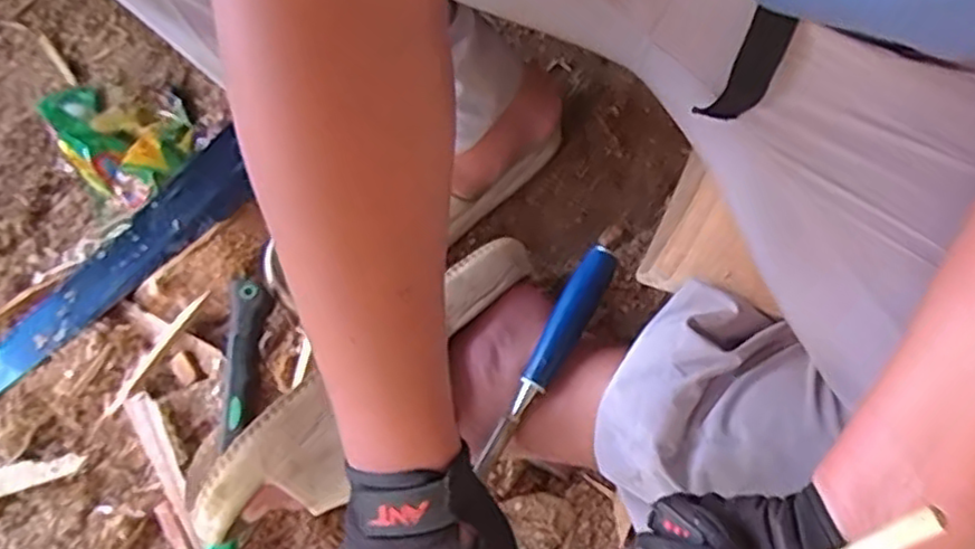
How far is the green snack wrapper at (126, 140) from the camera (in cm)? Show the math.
Endpoints: (49, 131), (197, 131)
Real size ≈ 13.5 cm
Size in the image = 197 - 49 = 148 px
Focal length ≈ 740 px
Distance from the camera = focal length * real size / size in the image = 740 * 13.5 / 148 = 67.5 cm
